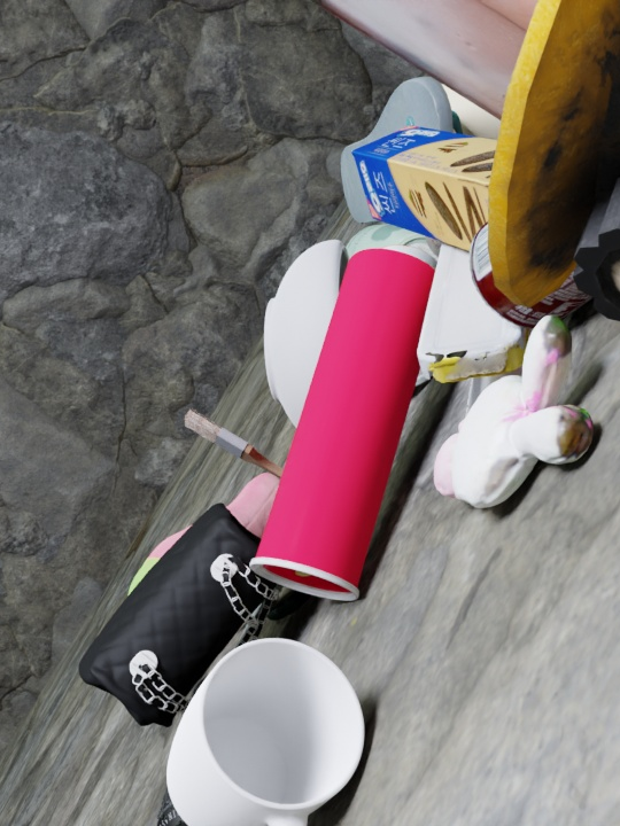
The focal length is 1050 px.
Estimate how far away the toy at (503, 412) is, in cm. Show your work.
Edges: (571, 334), (439, 493)
Physical size across the view ≈ 10.1 cm
Apparent size = √((571 − 439)² + (493 − 334)²) = 207 px
Depth = focal length × physical size ÷ apparent size = 1050 × 10.1 ÷ 207 = 51.2 cm
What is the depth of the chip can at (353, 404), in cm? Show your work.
Edges: (408, 253), (302, 590)
Physical size across the view ≈ 22.8 cm
Apparent size = √((408 − 302)² + (590 − 253)²) = 353 px
Depth = focal length × physical size ÷ apparent size = 1050 × 22.8 ÷ 353 = 67.8 cm
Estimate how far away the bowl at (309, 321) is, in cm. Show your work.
Edges: (339, 240), (286, 415)
Physical size across the view ≈ 15.3 cm
Apparent size = √((339 − 286)² + (415 − 240)²) = 183 px
Depth = focal length × physical size ÷ apparent size = 1050 × 15.3 ÷ 183 = 87.8 cm
